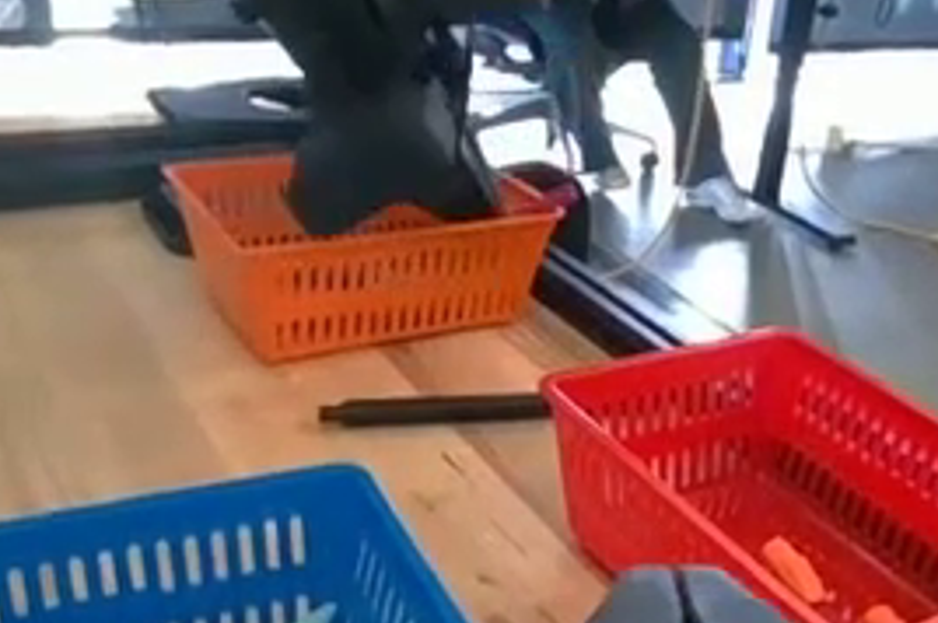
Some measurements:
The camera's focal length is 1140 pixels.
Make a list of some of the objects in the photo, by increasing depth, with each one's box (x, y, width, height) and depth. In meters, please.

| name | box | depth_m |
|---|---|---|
| small orange object | [763, 536, 67, 70] | 0.377 |
| orange plastic basket | [164, 154, 396, 206] | 0.464 |

